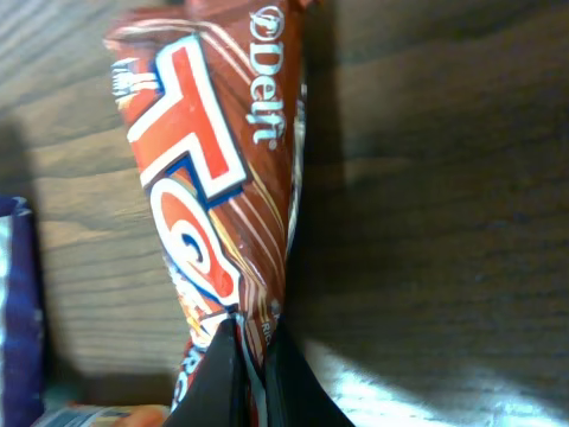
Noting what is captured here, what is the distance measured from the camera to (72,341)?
15.3 centimetres

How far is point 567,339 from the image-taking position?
75 mm

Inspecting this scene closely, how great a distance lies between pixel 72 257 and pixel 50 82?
6.6 centimetres

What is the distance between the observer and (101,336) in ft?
0.47

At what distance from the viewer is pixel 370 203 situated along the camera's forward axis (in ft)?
0.29

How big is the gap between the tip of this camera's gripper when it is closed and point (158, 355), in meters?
0.05

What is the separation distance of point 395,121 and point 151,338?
0.10 m

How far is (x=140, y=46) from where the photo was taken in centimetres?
7.5

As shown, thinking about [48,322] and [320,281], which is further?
[48,322]

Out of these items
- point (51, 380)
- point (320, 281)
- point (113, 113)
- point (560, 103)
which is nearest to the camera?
point (560, 103)

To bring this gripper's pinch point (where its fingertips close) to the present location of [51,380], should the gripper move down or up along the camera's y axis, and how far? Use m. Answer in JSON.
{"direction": "down", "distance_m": 0.043}

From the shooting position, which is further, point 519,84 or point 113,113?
point 113,113

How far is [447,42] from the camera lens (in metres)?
0.07

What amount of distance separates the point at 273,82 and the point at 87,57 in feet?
0.27

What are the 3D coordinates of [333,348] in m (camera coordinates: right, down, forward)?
(0.012, 0.033, 0.097)

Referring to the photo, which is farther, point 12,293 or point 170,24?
point 12,293

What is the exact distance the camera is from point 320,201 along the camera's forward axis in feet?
0.30

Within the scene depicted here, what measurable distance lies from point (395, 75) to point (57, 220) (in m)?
0.13

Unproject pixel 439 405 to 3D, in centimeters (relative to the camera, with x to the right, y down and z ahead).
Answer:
(3.4, 4.2, 8.8)

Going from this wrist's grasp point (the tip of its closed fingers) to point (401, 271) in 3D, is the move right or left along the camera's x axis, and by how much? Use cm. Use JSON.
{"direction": "right", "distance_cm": 3.5}

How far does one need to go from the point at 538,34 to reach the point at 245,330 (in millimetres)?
73

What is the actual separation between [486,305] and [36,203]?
158 mm

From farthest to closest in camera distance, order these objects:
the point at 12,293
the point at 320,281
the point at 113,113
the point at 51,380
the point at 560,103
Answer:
1. the point at 51,380
2. the point at 12,293
3. the point at 113,113
4. the point at 320,281
5. the point at 560,103

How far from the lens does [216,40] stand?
0.07 metres

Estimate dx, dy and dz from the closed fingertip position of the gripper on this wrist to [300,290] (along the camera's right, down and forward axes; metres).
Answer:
(0.014, -0.015, 0.005)

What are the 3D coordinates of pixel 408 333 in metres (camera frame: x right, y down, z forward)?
(0.027, 0.027, 0.088)

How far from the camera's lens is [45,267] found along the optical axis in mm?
153
